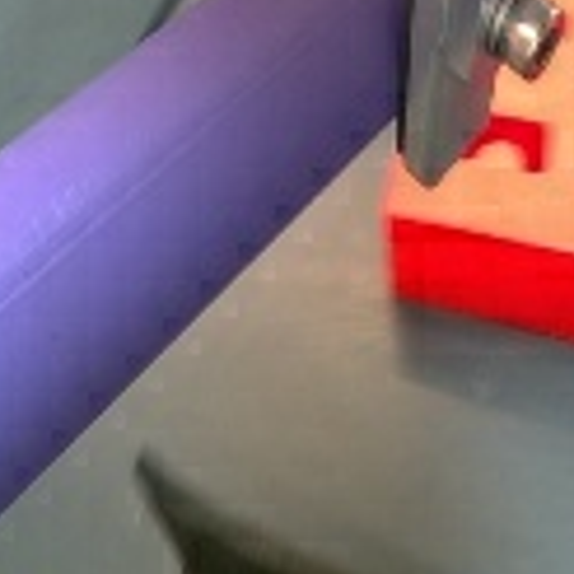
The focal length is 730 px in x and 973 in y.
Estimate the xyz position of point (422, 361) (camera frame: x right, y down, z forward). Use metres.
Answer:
(0.065, 0.026, 0.347)

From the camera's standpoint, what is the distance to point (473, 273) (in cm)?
33.3

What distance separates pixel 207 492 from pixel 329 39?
24.2 cm

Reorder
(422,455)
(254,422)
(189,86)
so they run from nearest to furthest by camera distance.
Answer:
(189,86) < (422,455) < (254,422)

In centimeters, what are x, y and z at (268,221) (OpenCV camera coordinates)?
(-0.3, -0.8, 12.3)

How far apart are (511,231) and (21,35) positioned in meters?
0.303

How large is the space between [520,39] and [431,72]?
0.016 metres

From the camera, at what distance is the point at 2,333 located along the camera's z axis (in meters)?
0.100

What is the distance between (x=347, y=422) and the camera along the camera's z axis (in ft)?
1.114

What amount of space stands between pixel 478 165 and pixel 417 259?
43 mm

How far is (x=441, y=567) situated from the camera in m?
0.303

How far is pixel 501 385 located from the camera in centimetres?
33.5

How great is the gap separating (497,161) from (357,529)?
0.456ft

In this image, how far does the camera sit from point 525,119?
339mm

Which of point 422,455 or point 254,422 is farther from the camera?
point 254,422

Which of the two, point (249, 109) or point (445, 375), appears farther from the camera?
point (445, 375)

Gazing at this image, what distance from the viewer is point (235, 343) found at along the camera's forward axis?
36.9 centimetres

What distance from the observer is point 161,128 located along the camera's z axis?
10.8 cm

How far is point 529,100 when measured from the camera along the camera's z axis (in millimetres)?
343

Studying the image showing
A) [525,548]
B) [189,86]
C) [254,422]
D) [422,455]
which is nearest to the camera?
[189,86]

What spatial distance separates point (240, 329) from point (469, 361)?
0.373 feet

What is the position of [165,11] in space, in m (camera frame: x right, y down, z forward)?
(-0.083, -0.143, 0.497)
